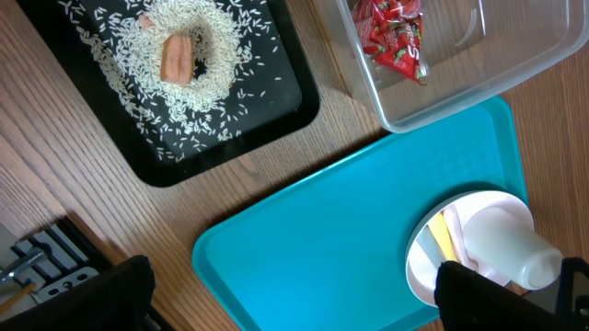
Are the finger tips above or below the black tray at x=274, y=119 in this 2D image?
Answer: below
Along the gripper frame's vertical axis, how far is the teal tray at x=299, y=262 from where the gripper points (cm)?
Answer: 20.8 centimeters down
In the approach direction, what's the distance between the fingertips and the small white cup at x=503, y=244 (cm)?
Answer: 20.9 centimeters
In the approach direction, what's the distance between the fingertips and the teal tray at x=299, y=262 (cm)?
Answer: 22.0 centimeters
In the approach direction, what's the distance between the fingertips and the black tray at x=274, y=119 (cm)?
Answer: 23.4 centimeters
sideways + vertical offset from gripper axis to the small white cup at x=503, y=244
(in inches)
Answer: 9.9 inches to the right, then 6.7 inches down
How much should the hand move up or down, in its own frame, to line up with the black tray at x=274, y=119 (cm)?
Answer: 2.2 centimeters down
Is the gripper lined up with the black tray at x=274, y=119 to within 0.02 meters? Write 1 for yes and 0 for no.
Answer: 0
